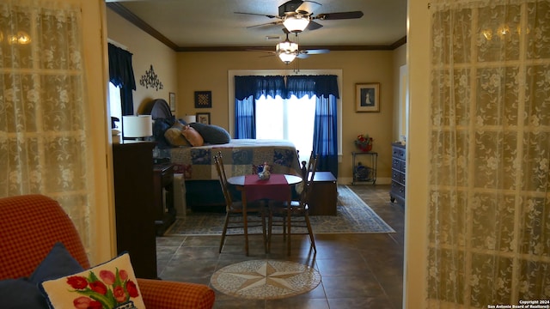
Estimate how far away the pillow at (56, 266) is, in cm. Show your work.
Edge pixels: (30, 282), (67, 250)
Physical size ~ 19.0 cm
Size in pixels = sqrt((67 - 30)**2 + (282 - 250)**2) = 49 px
Focal length ~ 390 px
Depth = focal length * physical size / size in pixels = 390 * 19.0 / 49 = 151.2 cm
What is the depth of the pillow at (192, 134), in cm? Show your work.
Edge pixels: (183, 126), (202, 146)
Physical size ~ 38.3 cm
Size in pixels = sqrt((202 - 183)**2 + (146 - 126)**2) = 28 px
Depth = focal length * physical size / size in pixels = 390 * 38.3 / 28 = 533.5 cm
